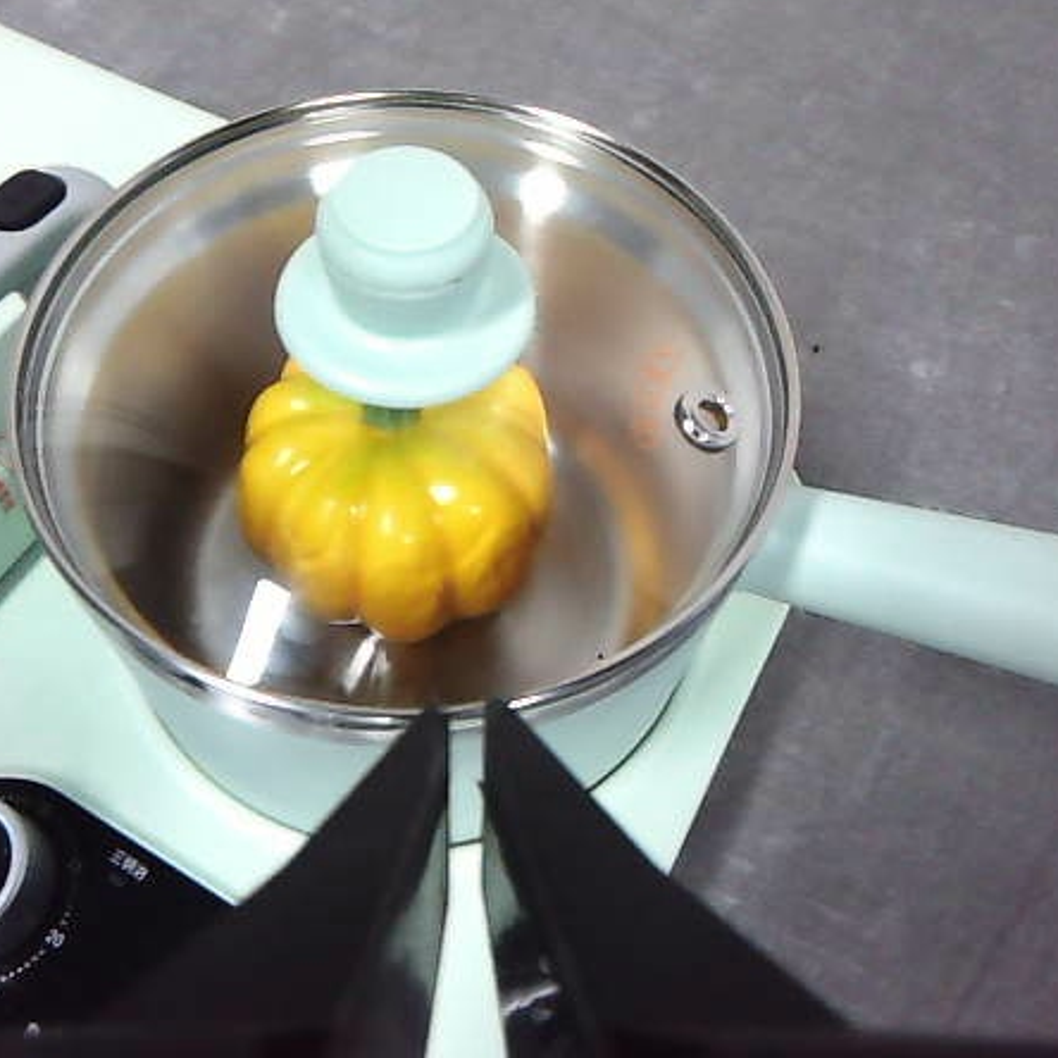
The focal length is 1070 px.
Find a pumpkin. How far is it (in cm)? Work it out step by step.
Pixel: (399, 520)
Endpoints: (238, 497), (545, 506)
Size in the image = sqrt((545 - 238)**2 + (506 - 497)**2) = 307 px
Real size ~ 7.6 cm
Depth = focal length * real size / size in the image = 1070 * 7.6 / 307 = 26.5 cm
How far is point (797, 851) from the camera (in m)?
0.31
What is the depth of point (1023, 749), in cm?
32.6
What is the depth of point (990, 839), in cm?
31.2
